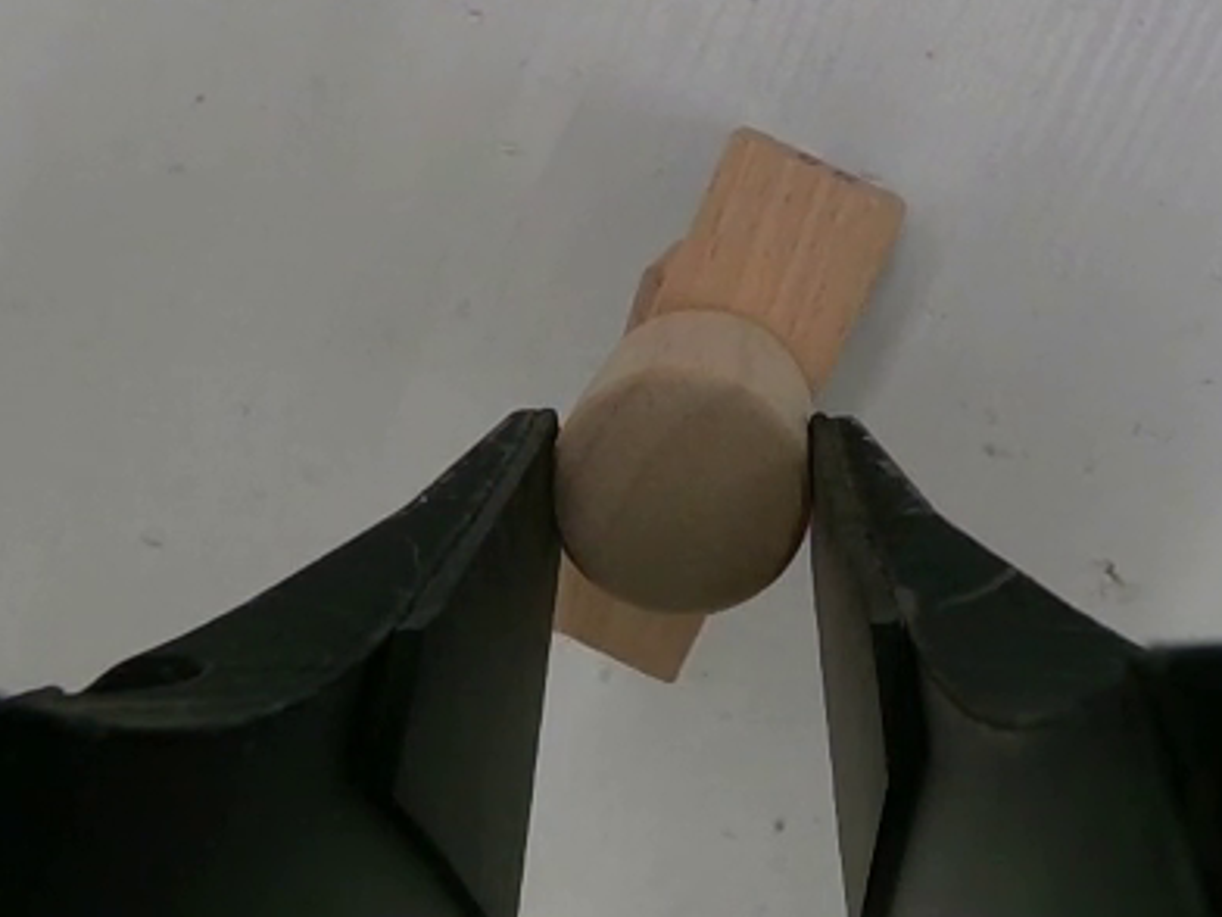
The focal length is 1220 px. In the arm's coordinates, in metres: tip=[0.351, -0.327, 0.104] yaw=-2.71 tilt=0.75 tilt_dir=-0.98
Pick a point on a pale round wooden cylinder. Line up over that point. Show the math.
Pale round wooden cylinder: at (681, 460)
Going straight down, the gripper lands at: (681, 440)
Offset right in the picture ≈ 0.002 m
Offset up in the picture ≈ 0.000 m
Picture right, in the arm's axes = (cos(yaw), sin(yaw)) = (cos(-2.71), sin(-2.71)) = (-0.908, -0.418)
Picture up, in the arm's axes = (-sin(yaw), cos(yaw)) = (0.418, -0.908)
Move = offset right * picture right + offset up * picture up = 0.002 * (-0.908, -0.418) + 0.000 * (0.418, -0.908) = (-0.002, -0.001) m
Goal = tip + move = (0.351, -0.327) + (-0.002, -0.001) = (0.349, -0.328) m
Length of the move = sqrt((-0.002)^2 + (-0.001)^2) = 0.002 m
Lined up before the move (within 0.02 m)? 0.002 < 0.02, so yes
